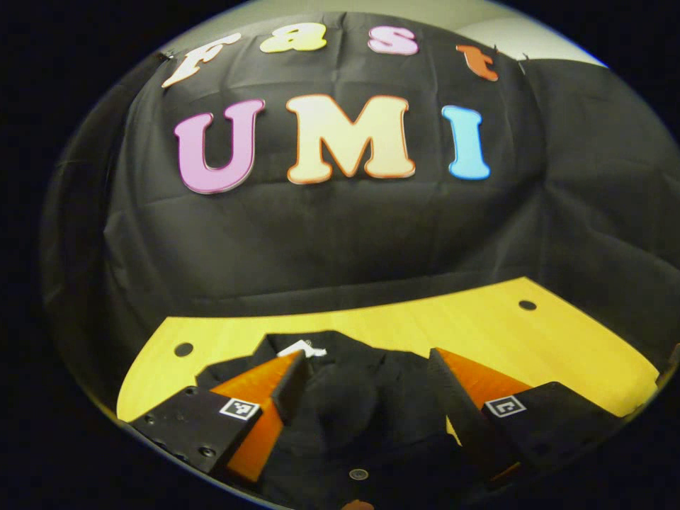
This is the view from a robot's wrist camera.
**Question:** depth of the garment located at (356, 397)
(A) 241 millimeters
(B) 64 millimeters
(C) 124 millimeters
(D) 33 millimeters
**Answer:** A

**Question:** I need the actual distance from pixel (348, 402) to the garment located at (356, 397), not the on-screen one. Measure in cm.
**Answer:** 1.4 centimeters.

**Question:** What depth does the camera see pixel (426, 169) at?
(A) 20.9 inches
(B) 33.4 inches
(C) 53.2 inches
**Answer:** A

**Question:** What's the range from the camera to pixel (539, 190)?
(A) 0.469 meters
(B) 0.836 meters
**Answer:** A

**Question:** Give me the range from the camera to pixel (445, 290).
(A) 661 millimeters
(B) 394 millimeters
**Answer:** A

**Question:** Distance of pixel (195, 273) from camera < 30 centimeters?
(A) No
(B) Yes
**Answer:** A

